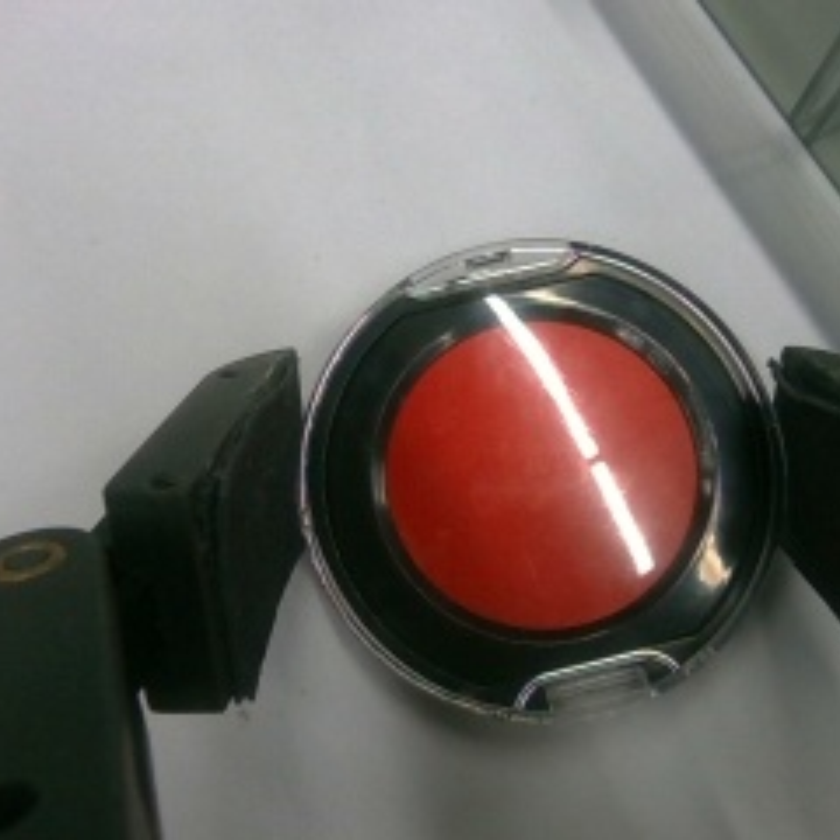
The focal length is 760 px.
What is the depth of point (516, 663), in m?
0.090
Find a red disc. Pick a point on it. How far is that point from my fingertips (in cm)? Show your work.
Where the fingertips would meet: pixel (542, 463), depth: about 11.2 cm
Red disc: pixel (540, 474), depth: about 8.4 cm
Ahead = object depth - fingertip depth = 8.4 - 11.2 = -2.8 cm
Right of the fingertips: about -0.2 cm
Down from the fingertips: about 0.0 cm
Straight-line distance = sqrt(ahead^2 + right^2 + down^2) = sqrt((-2.8)^2 + (-0.2)^2 + 0.0^2) = 2.8 cm
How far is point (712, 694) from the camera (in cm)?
9.7
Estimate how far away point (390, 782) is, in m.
0.095
